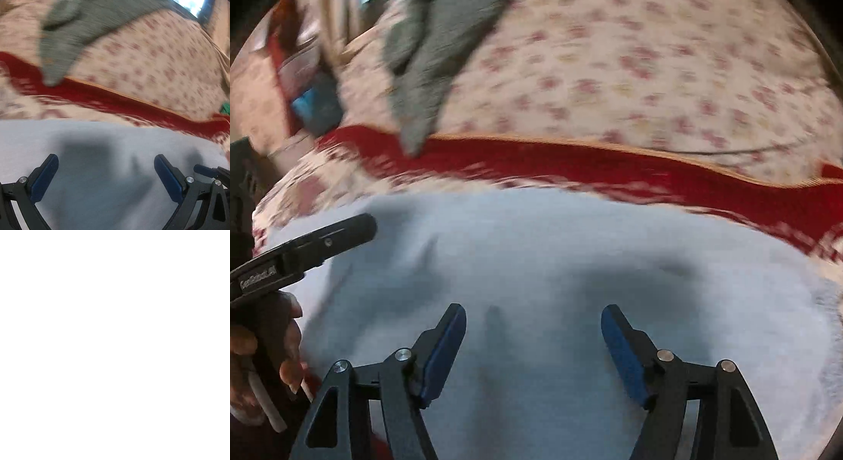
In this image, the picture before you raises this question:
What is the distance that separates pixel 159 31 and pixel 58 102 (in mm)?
490

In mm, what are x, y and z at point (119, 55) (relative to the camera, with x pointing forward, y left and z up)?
(382, -21, 218)

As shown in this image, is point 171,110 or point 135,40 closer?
point 135,40

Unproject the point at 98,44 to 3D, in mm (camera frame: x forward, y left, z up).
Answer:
(364, 55, 261)

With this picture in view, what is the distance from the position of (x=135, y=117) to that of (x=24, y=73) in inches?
16.47

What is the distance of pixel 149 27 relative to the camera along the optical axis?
1.188ft

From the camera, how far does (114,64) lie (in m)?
0.380

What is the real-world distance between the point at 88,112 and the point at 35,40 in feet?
1.196

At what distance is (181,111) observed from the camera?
0.472 meters

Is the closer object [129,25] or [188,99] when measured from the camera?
[129,25]

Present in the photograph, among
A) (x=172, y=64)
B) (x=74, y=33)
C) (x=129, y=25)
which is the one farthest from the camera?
(x=172, y=64)

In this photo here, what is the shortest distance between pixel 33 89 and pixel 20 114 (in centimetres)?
12.4

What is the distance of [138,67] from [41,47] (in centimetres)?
37.2

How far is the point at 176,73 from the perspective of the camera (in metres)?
0.440

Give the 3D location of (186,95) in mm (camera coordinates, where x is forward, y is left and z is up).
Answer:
(468, -341, 99)

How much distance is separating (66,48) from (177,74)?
0.459m

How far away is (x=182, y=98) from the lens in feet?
1.523

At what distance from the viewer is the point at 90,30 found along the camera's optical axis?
0.300 m

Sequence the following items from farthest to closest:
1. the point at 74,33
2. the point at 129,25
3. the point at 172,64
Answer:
the point at 172,64 → the point at 129,25 → the point at 74,33

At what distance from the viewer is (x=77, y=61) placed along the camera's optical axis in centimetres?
34.3

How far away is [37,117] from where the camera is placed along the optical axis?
0.224 metres

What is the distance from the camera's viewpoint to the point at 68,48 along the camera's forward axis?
1.001 ft

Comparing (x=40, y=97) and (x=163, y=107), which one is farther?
(x=163, y=107)
